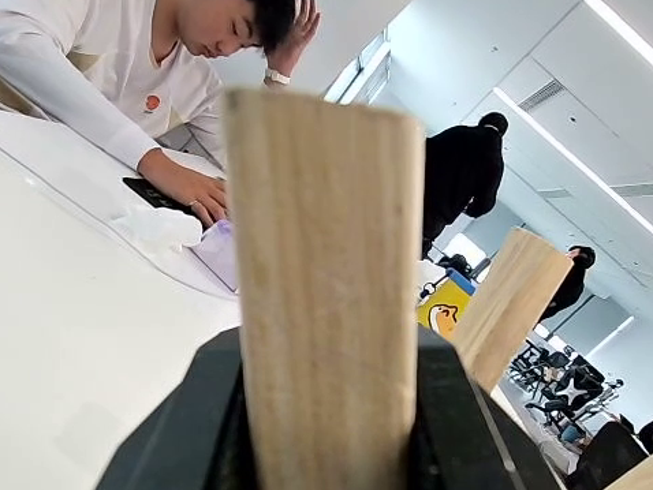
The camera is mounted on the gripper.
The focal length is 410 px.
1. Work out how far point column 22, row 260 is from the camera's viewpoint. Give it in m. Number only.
0.328
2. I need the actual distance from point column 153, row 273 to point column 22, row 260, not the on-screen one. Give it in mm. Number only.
133
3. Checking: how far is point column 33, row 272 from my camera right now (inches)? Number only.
12.7
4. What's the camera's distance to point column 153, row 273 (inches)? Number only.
17.7
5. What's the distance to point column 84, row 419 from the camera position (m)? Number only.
0.238
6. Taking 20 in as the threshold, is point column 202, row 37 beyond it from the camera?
yes
